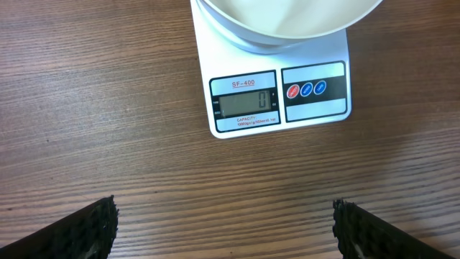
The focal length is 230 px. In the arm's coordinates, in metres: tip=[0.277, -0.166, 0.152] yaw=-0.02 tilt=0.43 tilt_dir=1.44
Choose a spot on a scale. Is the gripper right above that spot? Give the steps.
Scale: at (277, 90)
Going straight down, the gripper lands at: (221, 156)
Error right in the picture ≈ 0.056 m
Error up in the picture ≈ 0.071 m
Picture right, in the arm's axes = (cos(yaw), sin(yaw)) = (cos(-0.02), sin(-0.02)) = (1.000, -0.020)
Picture up, in the arm's axes = (-sin(yaw), cos(yaw)) = (0.020, 1.000)
Move = error right × picture right + error up × picture up = 0.056 × (1.000, -0.020) + 0.071 × (0.020, 1.000) = (0.057, 0.070) m
Goal = tip + move = (0.277, -0.166) + (0.057, 0.070) = (0.334, -0.096) m
Length of the move = √(0.057² + 0.070²) = 0.090 m
Lined up (within 0.02 m)? 0.090 ≥ 0.02, so no
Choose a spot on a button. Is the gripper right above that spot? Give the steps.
Button: at (320, 87)
Going straight down, the gripper lands at: (221, 156)
Error right in the picture ≈ 0.101 m
Error up in the picture ≈ 0.075 m
Picture right, in the arm's axes = (cos(yaw), sin(yaw)) = (cos(-0.02), sin(-0.02)) = (1.000, -0.020)
Picture up, in the arm's axes = (-sin(yaw), cos(yaw)) = (0.020, 1.000)
Move = error right × picture right + error up × picture up = 0.101 × (1.000, -0.020) + 0.075 × (0.020, 1.000) = (0.103, 0.073) m
Goal = tip + move = (0.277, -0.166) + (0.103, 0.073) = (0.380, -0.093) m
Length of the move = √(0.103² + 0.073²) = 0.126 m
Lined up (within 0.02 m)? 0.126 ≥ 0.02, so no
